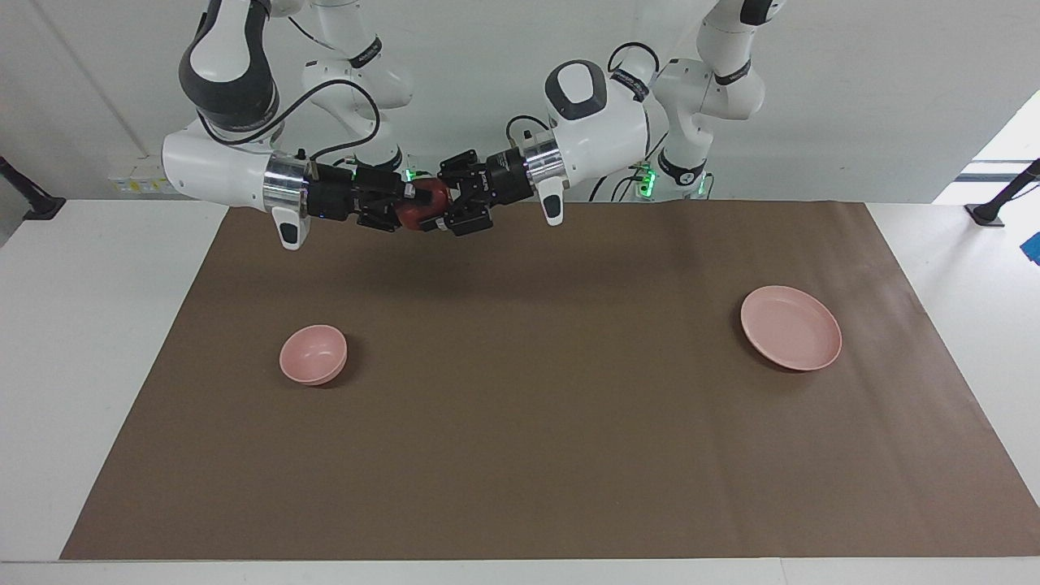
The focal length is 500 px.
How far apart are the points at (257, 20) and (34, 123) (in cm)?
180.5
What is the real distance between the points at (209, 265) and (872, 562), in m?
1.377
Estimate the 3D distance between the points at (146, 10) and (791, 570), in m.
2.076
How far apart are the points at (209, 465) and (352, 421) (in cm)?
24.2
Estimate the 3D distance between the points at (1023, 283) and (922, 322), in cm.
31.4
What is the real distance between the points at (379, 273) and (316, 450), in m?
0.398
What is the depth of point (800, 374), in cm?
96.7
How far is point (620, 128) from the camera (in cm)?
66.9
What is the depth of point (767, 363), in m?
0.976
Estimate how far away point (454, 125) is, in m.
1.805
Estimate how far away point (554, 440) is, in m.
0.889
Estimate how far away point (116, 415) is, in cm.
90.4
